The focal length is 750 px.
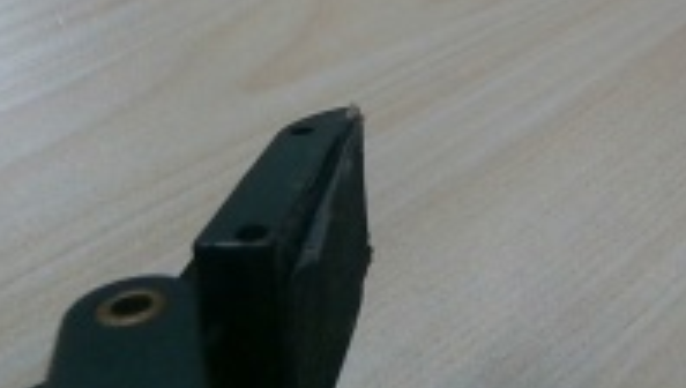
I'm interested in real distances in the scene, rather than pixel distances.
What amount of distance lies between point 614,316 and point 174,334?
0.334 feet

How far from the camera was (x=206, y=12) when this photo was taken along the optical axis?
0.210 meters

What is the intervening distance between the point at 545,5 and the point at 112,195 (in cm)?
12.2

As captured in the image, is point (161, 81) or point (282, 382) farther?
point (161, 81)

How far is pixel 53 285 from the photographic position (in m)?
0.159

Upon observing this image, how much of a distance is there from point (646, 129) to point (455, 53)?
5.3cm

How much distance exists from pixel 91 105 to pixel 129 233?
0.040 meters

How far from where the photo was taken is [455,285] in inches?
5.96

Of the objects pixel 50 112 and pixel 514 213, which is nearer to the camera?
pixel 514 213

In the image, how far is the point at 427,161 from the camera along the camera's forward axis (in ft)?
0.564

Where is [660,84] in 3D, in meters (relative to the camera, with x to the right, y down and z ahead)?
(0.082, -0.028, 0.183)

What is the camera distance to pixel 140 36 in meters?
0.205

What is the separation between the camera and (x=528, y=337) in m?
0.143

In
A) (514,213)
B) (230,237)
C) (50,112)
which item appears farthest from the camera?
(50,112)

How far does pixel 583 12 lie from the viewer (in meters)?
0.203

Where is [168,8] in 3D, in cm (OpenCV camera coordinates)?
(-4.6, -5.0, 21.2)

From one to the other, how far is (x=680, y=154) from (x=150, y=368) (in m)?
0.142

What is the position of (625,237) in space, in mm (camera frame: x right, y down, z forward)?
(60, 10, 155)

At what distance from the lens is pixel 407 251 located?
0.157 m

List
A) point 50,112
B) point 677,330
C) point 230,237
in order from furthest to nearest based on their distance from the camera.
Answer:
point 50,112, point 677,330, point 230,237

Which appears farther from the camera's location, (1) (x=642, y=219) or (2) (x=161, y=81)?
(2) (x=161, y=81)

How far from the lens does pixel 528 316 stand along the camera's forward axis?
146mm
